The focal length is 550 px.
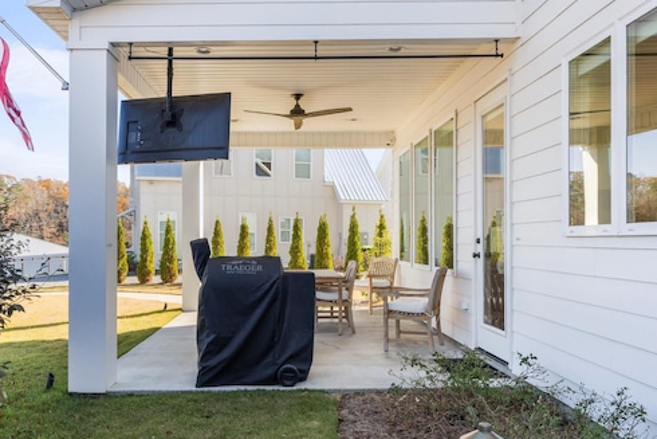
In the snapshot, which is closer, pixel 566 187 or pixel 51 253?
pixel 566 187

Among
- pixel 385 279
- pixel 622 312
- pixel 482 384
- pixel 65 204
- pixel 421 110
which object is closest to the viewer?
pixel 622 312

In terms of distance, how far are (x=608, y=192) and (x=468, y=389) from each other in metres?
1.60

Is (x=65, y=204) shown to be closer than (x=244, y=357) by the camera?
No

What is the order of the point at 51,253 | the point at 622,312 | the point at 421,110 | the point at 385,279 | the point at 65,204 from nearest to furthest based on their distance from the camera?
the point at 622,312 < the point at 421,110 < the point at 385,279 < the point at 51,253 < the point at 65,204

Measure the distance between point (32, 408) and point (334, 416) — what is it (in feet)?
7.24

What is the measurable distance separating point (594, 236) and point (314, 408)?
2264 mm

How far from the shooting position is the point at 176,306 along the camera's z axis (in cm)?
997

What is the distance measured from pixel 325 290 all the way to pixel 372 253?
839cm

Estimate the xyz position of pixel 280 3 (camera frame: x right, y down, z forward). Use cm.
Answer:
(-39, -178, 448)

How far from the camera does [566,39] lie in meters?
3.91

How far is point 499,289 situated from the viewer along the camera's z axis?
5206 millimetres

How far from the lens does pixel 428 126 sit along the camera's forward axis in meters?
7.83

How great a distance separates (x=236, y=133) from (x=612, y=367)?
807cm

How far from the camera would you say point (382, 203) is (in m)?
18.0

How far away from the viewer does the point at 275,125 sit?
9716 millimetres

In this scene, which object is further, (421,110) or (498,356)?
(421,110)

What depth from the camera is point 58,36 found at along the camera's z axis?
15.5 ft

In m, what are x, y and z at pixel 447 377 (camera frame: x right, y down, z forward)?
(0.88, 1.18, 4.15)

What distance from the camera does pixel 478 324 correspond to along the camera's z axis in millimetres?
5678

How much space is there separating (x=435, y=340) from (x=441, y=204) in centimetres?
173

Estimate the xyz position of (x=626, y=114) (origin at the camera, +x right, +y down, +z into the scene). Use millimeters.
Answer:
(1737, -610, 3229)

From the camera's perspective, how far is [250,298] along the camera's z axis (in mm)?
4652
